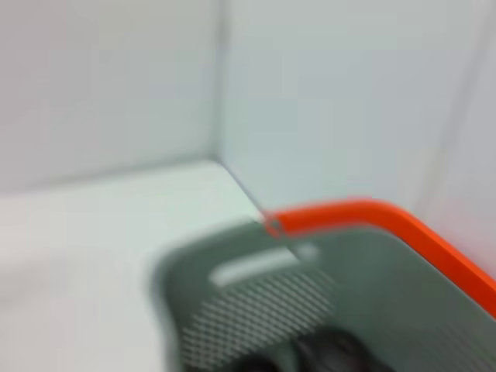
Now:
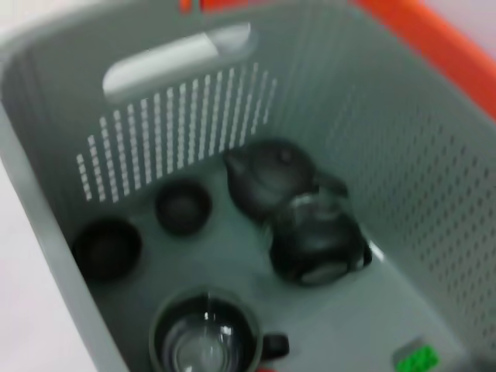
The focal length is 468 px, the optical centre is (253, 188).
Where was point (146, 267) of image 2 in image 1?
out of view
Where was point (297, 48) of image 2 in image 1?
[356, 260]
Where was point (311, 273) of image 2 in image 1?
out of view
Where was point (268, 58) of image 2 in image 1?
[333, 266]
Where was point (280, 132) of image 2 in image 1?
[344, 324]
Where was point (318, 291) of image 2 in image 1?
out of view
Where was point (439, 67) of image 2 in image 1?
[462, 284]
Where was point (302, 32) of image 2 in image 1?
[359, 249]
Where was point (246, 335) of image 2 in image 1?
out of view
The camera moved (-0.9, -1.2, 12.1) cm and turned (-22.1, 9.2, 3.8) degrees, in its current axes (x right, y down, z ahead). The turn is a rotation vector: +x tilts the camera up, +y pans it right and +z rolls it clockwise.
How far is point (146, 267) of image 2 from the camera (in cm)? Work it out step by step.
Match in image 1: out of view, so can't triangulate
Depth by eye: about 38.2 cm
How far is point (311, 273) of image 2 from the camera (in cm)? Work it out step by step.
Match in image 1: out of view, so can't triangulate
Depth by eye: about 35.7 cm
